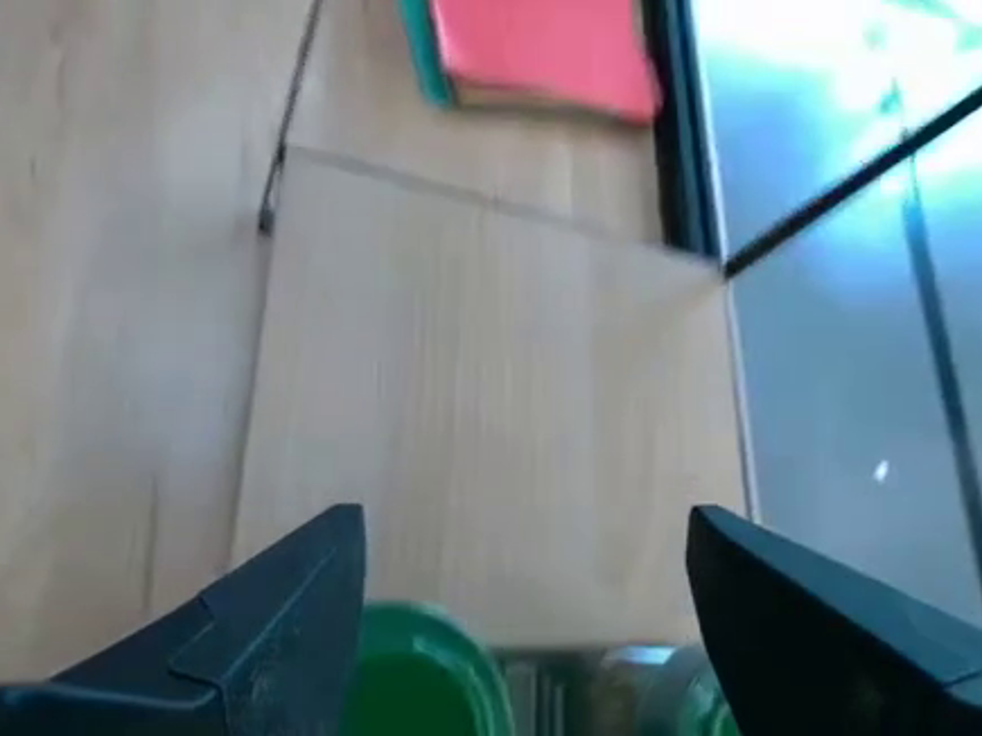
> where's the green lid at (427, 721) from the tool tip, lateral vertical and depth
1.6 centimetres to the left, 3.5 centimetres down and 0.0 centimetres back
